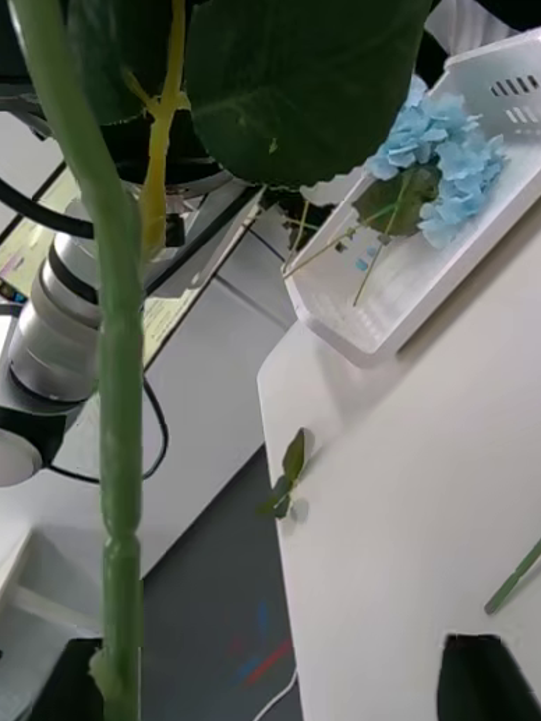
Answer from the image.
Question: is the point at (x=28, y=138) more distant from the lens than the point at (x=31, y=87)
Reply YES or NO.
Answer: YES.

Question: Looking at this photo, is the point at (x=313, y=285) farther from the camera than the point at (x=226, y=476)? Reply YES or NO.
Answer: NO.

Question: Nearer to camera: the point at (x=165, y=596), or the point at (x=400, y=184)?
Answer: The point at (x=400, y=184).

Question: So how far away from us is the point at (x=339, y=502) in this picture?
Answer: Approx. 559 millimetres.

